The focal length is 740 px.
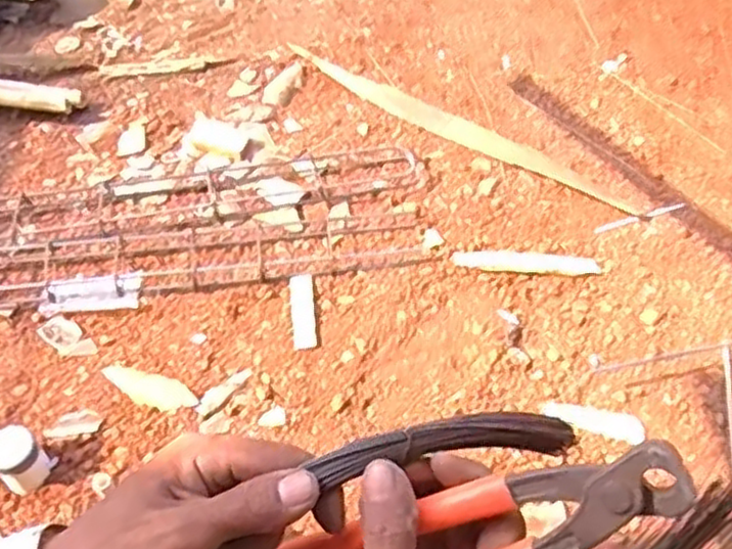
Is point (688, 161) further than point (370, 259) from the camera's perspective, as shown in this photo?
Yes

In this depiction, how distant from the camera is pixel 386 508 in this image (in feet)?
1.06

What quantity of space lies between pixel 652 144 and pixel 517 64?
51.4 centimetres

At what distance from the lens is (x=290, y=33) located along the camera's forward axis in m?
2.56

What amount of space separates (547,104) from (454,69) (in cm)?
33.3

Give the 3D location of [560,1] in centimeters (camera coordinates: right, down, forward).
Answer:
(67.8, -95.1, 257.8)

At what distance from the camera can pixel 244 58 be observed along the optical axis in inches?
97.63

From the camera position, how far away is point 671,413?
1635 millimetres

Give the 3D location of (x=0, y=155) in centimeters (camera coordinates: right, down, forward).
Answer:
(-109.8, -35.6, 218.6)

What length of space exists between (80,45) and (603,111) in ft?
5.75

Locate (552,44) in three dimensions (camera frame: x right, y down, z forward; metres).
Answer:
(0.618, -0.763, 2.455)

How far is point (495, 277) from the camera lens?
1.90 metres

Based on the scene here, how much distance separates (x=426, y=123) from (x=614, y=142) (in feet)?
1.83

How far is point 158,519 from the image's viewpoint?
30.9 centimetres

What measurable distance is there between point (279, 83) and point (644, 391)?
145.0 centimetres

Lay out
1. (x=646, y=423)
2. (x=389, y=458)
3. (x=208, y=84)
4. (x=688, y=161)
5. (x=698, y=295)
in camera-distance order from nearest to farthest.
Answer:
(x=389, y=458) < (x=646, y=423) < (x=698, y=295) < (x=688, y=161) < (x=208, y=84)

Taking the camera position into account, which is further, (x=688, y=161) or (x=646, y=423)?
(x=688, y=161)

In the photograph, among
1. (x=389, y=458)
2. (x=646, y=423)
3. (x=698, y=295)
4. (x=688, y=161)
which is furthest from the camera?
(x=688, y=161)

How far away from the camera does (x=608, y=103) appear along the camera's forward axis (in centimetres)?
229.8

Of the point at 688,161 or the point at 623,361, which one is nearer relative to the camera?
the point at 623,361

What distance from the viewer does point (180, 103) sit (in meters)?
2.34

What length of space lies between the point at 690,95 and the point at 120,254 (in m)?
1.76

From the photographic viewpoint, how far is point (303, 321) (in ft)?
5.89
